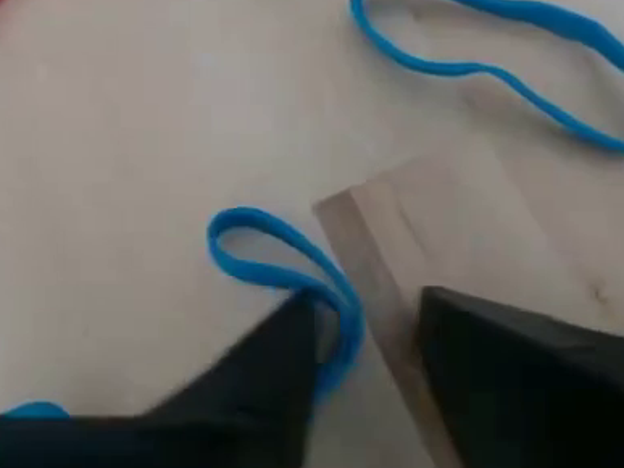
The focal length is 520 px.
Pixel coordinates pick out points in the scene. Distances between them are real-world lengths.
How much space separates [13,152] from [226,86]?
54mm

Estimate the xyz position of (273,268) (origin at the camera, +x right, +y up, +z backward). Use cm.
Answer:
(-0.8, -0.7, -11.3)

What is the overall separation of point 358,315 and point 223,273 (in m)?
0.031

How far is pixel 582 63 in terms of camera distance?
0.120 meters

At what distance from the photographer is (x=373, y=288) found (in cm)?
11.1

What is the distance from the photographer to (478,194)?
0.114 meters

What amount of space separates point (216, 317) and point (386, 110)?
6.0 centimetres

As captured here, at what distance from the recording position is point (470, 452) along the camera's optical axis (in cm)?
8.1

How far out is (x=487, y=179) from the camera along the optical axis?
0.377ft

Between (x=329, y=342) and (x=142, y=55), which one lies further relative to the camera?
(x=142, y=55)

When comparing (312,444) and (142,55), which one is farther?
(142,55)

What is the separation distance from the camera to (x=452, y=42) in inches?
4.90

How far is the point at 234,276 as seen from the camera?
0.374ft

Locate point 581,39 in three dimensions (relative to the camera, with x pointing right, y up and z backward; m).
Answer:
(0.063, 0.046, -0.121)

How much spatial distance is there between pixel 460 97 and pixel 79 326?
100 mm

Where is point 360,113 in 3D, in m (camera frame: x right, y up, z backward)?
(0.011, 0.028, -0.122)

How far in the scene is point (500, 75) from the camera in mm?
118

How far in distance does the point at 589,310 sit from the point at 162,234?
92 mm

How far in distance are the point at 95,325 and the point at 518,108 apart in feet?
0.348

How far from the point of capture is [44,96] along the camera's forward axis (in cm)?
13.1
